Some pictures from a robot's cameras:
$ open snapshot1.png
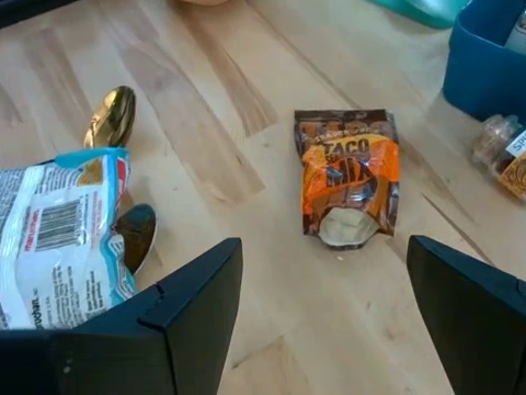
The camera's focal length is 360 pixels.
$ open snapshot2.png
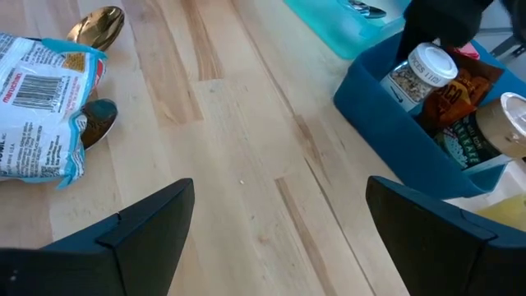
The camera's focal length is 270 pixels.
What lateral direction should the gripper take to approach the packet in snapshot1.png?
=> right
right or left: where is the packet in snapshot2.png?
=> left
